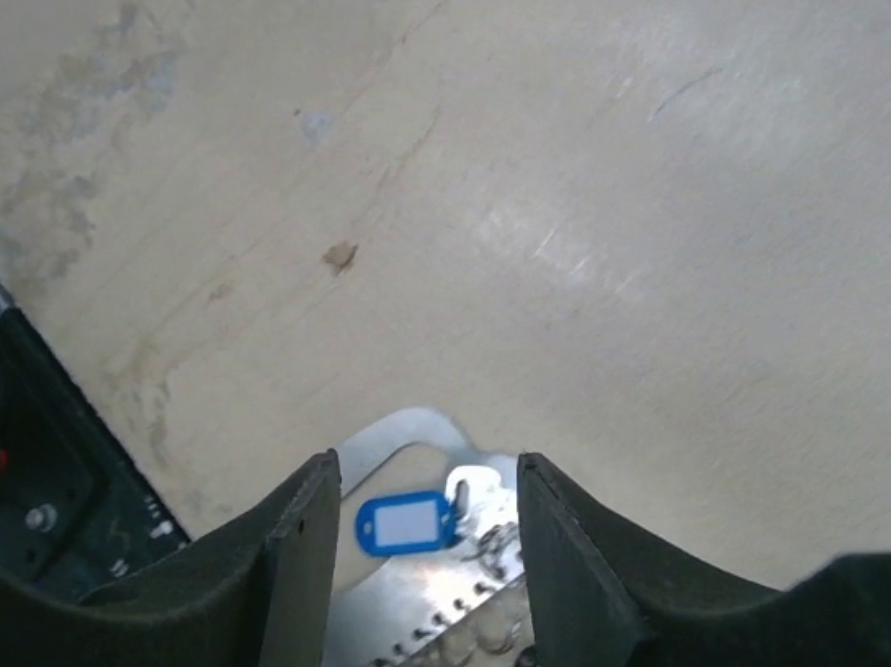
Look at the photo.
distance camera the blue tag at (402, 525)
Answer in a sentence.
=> The range from the camera to the blue tag at (402, 525) is 0.267 m.
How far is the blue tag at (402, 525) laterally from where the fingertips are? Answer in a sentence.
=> For the fingers to line up with the blue tag at (402, 525), the hand should shift 0.011 m to the left.
